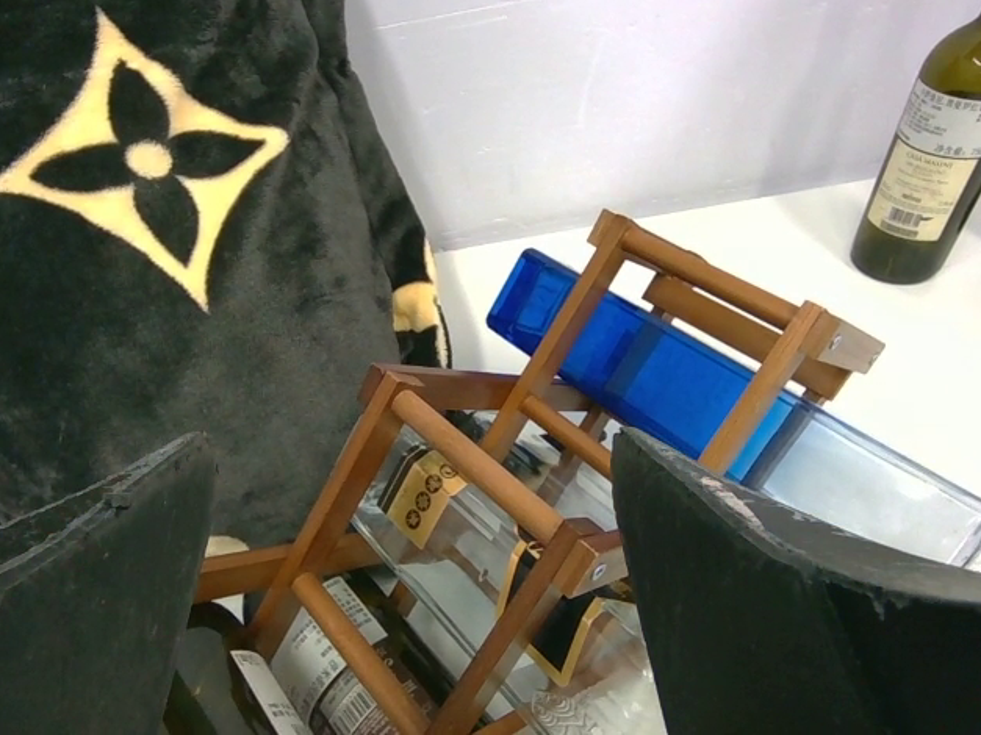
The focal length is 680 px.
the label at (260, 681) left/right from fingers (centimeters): 6.8 left
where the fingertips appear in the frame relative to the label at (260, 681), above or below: above
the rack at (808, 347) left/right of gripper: right
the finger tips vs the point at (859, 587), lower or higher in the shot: higher
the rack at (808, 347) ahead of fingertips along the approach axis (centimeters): 10.9
